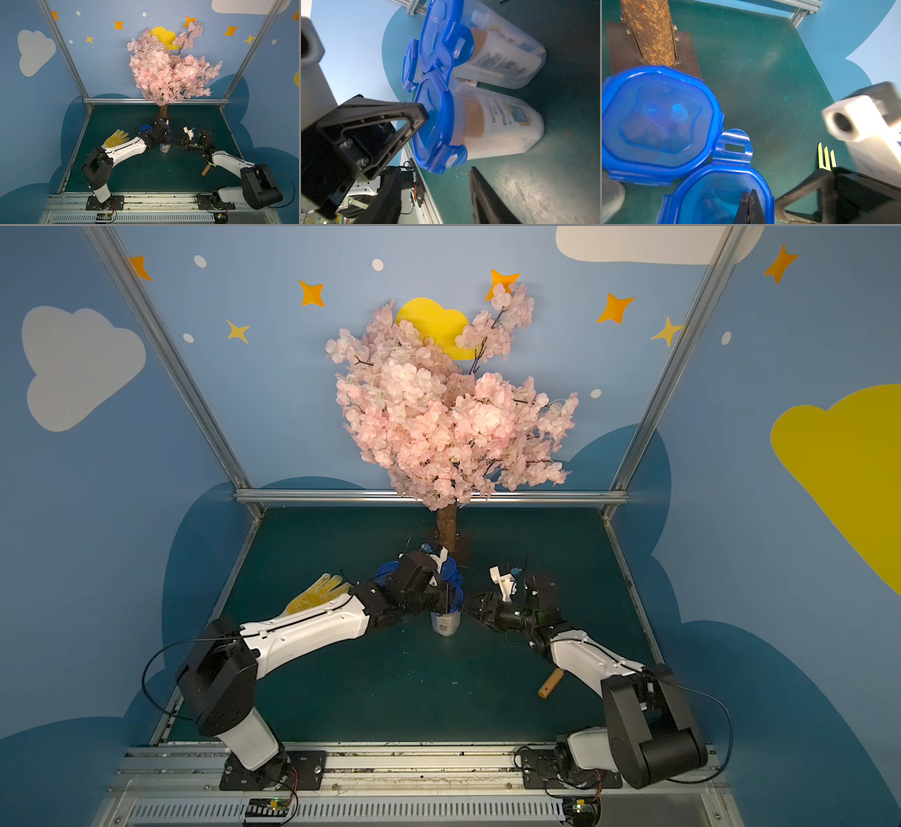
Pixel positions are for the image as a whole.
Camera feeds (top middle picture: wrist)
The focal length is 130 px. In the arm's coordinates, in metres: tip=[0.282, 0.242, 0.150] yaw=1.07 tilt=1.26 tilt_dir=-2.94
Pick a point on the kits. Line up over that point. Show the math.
Kits: pixel (495, 120)
Where the gripper would land: (539, 168)
Gap right in the picture ≈ 0.018 m (measured in the arm's xy plane; from this camera angle, the point appears left of the landing spot)
Gap up in the picture ≈ 0.043 m
Picture right, in the arm's axes = (cos(yaw), sin(yaw)) = (cos(1.07), sin(1.07)) = (0.480, 0.877)
Picture up, in the arm's axes = (-sin(yaw), cos(yaw)) = (-0.877, 0.480)
Move = gap right × picture right + gap up × picture up = 0.018 × (0.480, 0.877) + 0.043 × (-0.877, 0.480) = (-0.029, 0.036) m
New position = tip + move = (0.282, 0.242) + (-0.029, 0.036) = (0.253, 0.278) m
Distance to move = √((-0.029)² + 0.036²) = 0.046 m
Lined up before moving (within 0.02 m)? 0.046 ≥ 0.02, so no
